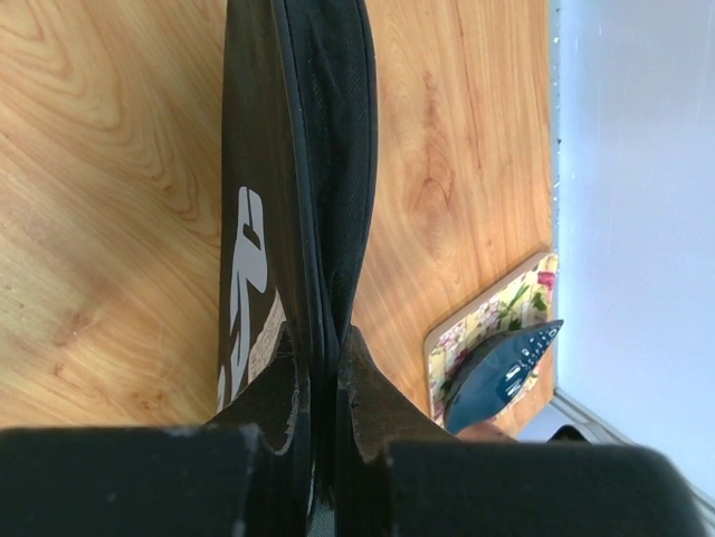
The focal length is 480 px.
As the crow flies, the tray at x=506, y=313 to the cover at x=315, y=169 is 54.5 cm.
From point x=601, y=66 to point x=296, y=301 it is 42.6 cm.
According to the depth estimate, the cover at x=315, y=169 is 11.3 cm from the camera.
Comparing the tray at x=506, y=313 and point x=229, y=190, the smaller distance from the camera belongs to point x=229, y=190.
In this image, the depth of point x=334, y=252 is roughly 11.2 cm.
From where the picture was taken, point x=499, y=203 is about 49.1 cm away.
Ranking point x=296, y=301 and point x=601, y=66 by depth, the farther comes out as point x=601, y=66.
